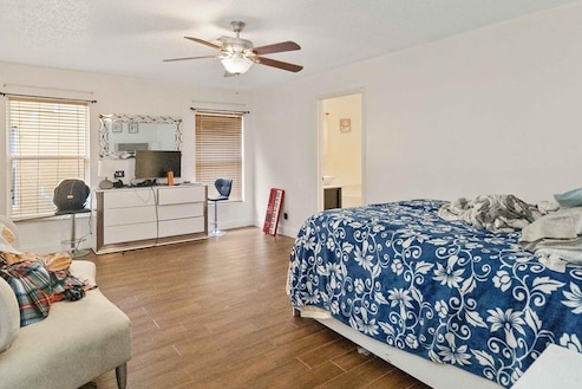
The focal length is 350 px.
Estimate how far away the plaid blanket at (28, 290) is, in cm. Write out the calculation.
Edge pixels: (23, 262), (41, 321)
True span ≈ 32.4 cm
Span in the image = √((41 - 23)² + (321 - 262)²) = 62 px
Distance from the camera = focal length · true span / span in the image = 350 · 32.4 / 62 = 182.9 cm
